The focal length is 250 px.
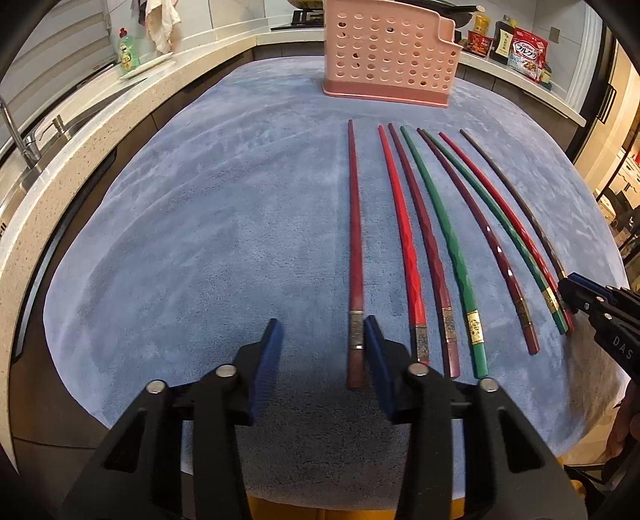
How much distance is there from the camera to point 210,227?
0.155 m

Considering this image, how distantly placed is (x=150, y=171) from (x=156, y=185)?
34 millimetres

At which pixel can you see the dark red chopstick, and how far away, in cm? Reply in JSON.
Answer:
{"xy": [354, 280], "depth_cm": 13.6}

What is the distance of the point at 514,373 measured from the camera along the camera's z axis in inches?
4.01

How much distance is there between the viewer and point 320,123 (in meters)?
0.225

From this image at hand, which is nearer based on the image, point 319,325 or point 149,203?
point 319,325

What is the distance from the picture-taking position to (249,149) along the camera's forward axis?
0.200 metres

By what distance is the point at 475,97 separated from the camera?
0.330 m

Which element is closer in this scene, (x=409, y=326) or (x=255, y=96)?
(x=409, y=326)

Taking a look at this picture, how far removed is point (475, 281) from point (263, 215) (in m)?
0.146

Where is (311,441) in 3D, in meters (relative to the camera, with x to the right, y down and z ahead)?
(-0.005, 0.084, 0.092)

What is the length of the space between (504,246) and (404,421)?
0.512 ft

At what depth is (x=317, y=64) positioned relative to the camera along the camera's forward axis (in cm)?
37.0

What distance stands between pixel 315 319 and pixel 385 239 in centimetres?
6.7

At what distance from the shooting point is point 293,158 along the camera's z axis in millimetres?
192

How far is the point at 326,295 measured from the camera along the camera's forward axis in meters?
0.132

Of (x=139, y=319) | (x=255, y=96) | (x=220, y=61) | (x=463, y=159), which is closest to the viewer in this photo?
(x=139, y=319)

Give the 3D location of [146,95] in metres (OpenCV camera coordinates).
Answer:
(-0.260, -0.246, 0.234)
